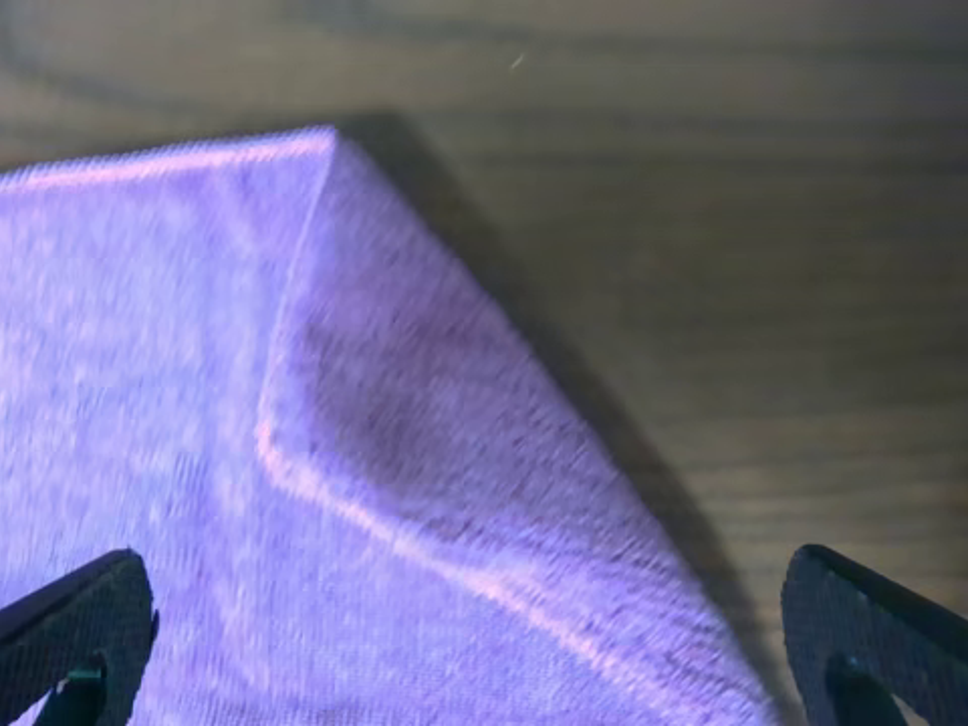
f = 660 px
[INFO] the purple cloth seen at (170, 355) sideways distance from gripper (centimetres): left: 7.9
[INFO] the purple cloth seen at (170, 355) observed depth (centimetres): 17.8
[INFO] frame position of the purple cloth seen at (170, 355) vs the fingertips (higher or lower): higher
